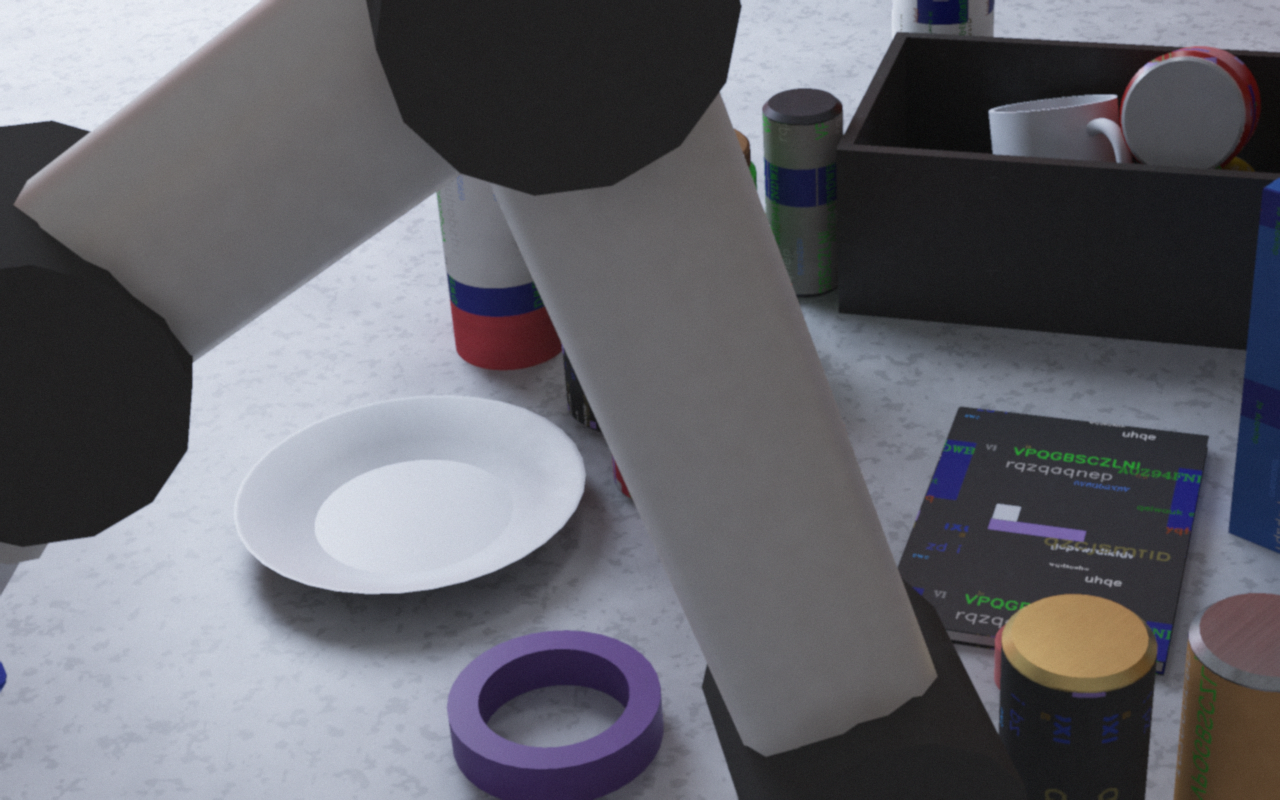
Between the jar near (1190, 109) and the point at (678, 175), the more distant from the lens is the jar near (1190, 109).
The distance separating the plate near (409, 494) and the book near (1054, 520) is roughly 0.37 m.
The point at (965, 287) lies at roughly 1.37 m from the camera.
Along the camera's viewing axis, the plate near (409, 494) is 1.25 m out.
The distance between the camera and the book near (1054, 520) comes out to 1.18 m.
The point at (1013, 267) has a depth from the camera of 1.35 m.
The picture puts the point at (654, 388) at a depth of 0.68 m.
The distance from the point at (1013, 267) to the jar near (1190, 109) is 0.15 m.
